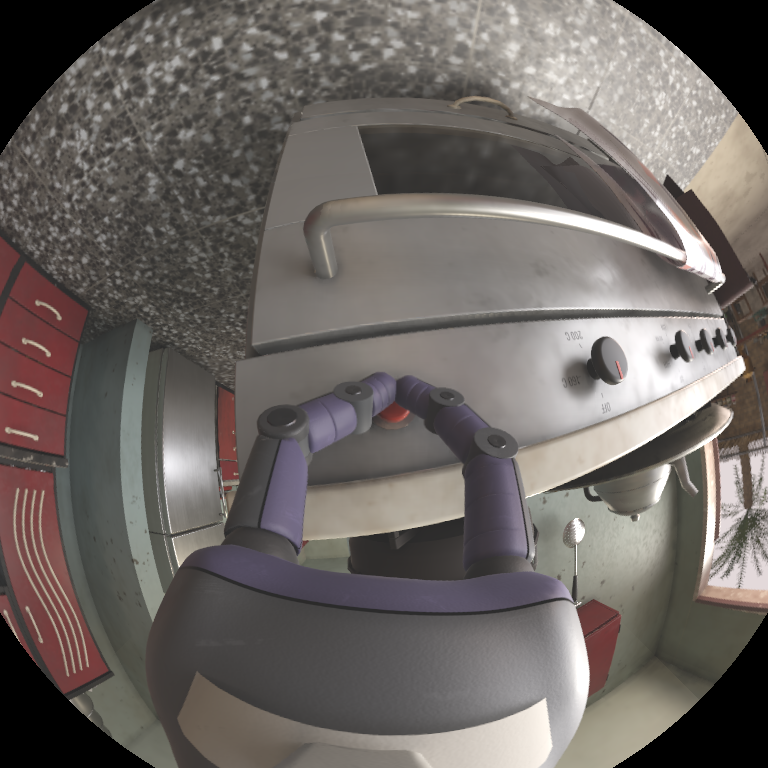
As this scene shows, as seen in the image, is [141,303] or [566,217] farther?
[141,303]

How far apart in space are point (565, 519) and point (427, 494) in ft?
3.104

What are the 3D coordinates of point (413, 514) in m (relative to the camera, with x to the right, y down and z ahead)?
(0.015, 0.067, 0.126)

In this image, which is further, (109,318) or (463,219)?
(109,318)

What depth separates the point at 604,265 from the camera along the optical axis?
7.55 inches

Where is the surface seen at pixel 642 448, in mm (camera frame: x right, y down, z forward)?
(339, 85, 230)

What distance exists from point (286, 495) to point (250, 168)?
0.854 metres

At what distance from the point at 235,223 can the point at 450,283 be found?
0.878 metres

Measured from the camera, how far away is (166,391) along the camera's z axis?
1139 mm

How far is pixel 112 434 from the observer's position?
0.764m

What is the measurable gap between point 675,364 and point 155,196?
3.894 ft

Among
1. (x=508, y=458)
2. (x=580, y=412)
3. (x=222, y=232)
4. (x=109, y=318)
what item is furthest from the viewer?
(x=109, y=318)

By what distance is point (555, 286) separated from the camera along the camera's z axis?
178 mm

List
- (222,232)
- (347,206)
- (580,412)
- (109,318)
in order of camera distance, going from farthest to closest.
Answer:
1. (109,318)
2. (222,232)
3. (580,412)
4. (347,206)

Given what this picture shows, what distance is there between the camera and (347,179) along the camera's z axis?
214mm

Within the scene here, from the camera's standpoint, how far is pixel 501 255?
0.185 metres

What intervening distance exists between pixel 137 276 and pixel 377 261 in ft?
3.912

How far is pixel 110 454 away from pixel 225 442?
3.548 ft

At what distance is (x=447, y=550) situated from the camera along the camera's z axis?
0.556 ft

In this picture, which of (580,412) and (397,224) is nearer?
(580,412)

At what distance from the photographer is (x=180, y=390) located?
1.273 metres

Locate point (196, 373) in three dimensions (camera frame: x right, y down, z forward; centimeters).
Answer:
(-122.6, -6.9, 146.6)

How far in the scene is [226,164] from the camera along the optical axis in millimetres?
476
